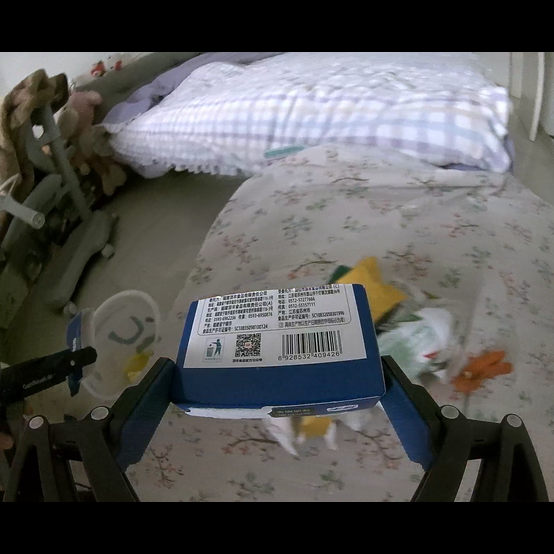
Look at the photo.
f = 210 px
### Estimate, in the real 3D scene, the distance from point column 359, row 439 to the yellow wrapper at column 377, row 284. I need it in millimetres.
The distance is about 131 mm.

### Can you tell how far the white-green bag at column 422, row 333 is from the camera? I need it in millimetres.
Its depth is about 140 mm.

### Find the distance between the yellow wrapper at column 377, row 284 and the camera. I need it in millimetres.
About 178 mm.

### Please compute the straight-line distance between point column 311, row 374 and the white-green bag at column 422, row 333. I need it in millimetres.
Just about 104 mm.

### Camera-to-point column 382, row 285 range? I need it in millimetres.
The depth is 176 mm.

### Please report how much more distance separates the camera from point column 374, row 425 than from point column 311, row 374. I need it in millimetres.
Around 68 mm, I think.

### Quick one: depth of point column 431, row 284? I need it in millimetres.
Around 203 mm.

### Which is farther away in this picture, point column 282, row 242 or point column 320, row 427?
The farther one is point column 282, row 242.

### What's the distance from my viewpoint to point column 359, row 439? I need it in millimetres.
The depth is 152 mm.

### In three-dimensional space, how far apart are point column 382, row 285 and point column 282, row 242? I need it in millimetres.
It comes to 135 mm.

